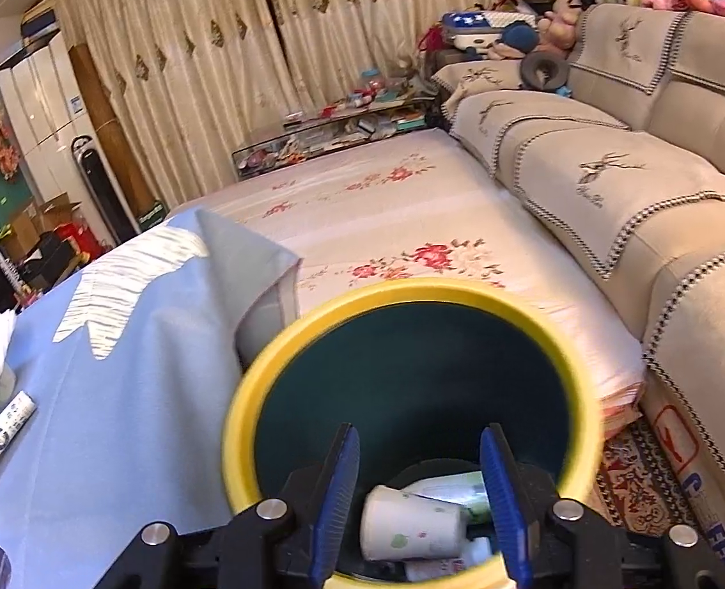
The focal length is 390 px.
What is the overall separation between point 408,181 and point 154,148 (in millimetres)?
1984

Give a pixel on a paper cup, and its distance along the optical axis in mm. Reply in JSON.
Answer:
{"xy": [413, 527], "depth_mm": 287}

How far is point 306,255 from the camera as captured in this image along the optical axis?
1.372m

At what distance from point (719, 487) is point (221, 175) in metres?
3.019

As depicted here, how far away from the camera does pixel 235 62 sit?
2281mm

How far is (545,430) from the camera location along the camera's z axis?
24.1 cm

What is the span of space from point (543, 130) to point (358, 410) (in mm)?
1157

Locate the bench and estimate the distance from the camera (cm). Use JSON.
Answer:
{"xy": [122, 431], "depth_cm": 20.3}

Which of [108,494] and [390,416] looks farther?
[390,416]

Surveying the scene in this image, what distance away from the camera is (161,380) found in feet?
0.750

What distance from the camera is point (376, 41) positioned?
7.520 ft

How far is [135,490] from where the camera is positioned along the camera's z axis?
0.168 meters

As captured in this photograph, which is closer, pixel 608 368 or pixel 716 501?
pixel 716 501

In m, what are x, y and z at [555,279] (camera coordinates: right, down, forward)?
(0.505, -0.048, 0.952)

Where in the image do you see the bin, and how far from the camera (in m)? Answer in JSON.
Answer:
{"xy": [293, 355], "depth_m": 0.294}

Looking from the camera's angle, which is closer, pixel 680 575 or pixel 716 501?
pixel 680 575

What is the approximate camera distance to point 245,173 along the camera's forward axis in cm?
240.9

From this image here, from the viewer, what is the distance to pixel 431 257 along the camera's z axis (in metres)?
1.174

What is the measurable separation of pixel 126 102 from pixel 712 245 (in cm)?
320.4

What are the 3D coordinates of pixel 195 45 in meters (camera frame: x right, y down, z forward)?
(-1.180, -1.698, 2.099)

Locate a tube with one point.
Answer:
[6, 424]
